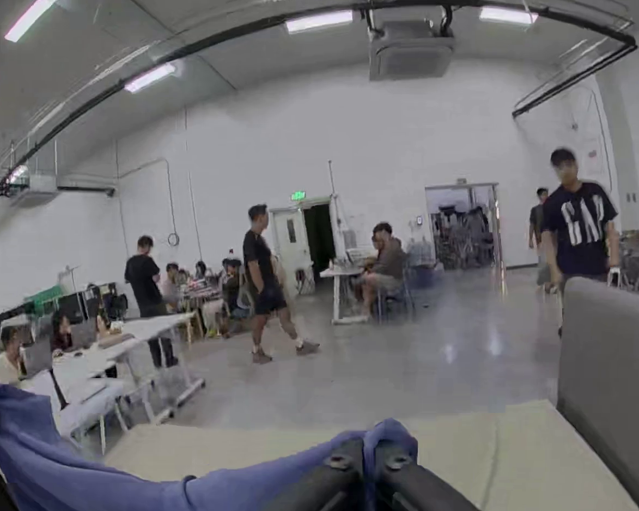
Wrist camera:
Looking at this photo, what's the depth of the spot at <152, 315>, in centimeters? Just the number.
354.3
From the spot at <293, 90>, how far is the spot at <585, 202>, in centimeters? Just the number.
680.9
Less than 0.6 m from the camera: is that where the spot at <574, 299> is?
no
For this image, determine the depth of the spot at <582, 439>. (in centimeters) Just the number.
61.6
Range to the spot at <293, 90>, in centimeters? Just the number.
684.9
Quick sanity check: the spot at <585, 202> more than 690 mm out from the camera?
yes
